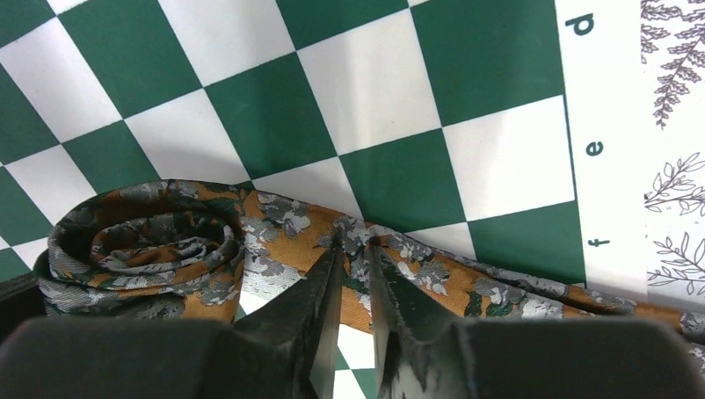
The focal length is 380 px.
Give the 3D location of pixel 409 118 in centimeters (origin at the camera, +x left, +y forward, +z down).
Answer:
(-1.9, 12.6, -2.7)

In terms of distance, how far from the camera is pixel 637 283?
139 millimetres

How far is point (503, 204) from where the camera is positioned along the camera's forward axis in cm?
13.4

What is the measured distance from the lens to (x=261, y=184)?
0.489 feet

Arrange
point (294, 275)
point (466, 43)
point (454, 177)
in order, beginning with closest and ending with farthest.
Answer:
1. point (466, 43)
2. point (454, 177)
3. point (294, 275)

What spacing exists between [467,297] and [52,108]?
0.18 metres

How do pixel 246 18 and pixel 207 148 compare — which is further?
pixel 207 148

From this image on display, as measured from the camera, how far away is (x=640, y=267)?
0.14 metres

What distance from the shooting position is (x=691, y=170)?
0.384ft

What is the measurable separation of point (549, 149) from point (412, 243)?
58 mm

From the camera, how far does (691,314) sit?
0.14 meters

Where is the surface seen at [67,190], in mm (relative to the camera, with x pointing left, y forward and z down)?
(128, 170, -4)

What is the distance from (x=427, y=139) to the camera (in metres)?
0.13

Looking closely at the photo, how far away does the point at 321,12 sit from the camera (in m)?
0.12

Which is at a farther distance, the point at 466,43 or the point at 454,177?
the point at 454,177

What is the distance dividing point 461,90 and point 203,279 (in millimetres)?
103

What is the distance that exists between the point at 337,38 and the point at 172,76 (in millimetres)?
61

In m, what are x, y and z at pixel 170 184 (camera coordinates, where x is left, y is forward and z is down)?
(0.065, 0.136, -0.005)

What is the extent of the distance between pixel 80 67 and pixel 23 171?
6.7 cm

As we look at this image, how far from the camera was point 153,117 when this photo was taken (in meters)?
0.14

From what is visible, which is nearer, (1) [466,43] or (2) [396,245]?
(1) [466,43]

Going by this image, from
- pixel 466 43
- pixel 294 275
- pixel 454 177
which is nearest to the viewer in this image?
pixel 466 43

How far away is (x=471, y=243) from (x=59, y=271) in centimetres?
13.3
